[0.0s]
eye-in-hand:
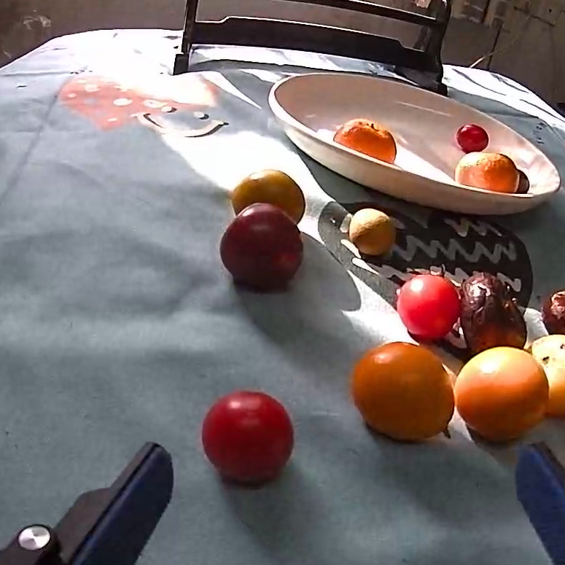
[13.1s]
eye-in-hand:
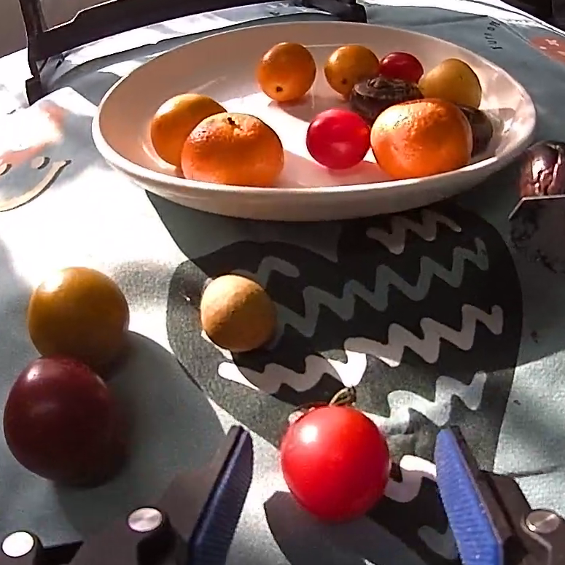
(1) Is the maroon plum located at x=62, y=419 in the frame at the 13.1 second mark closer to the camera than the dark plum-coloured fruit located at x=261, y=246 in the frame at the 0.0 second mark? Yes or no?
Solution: Yes
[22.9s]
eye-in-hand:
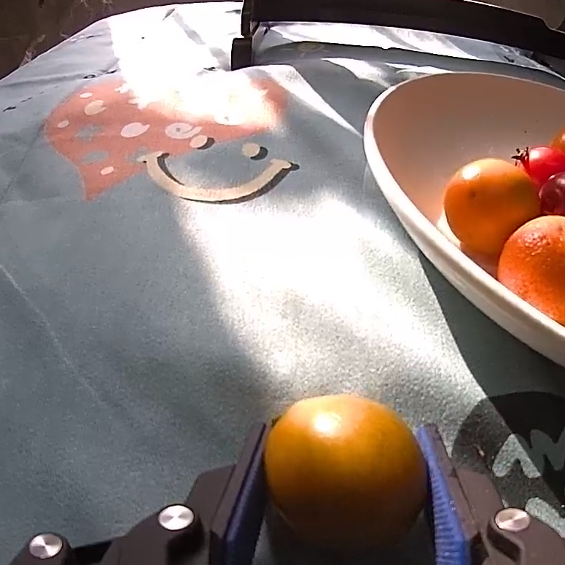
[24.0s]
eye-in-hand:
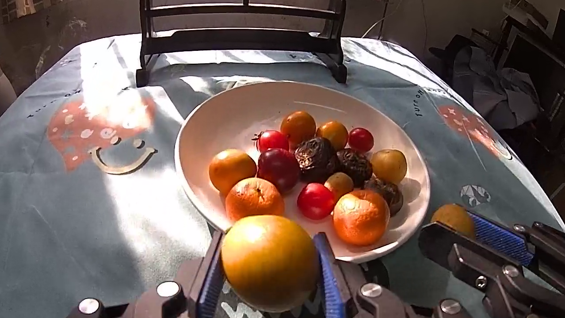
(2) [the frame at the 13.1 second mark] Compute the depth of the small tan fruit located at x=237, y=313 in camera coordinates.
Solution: 143 mm
